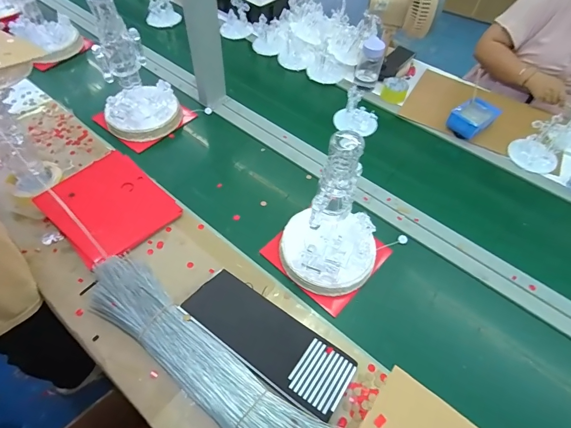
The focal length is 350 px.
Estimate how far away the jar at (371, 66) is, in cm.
114.0
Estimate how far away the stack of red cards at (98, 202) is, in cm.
80.2
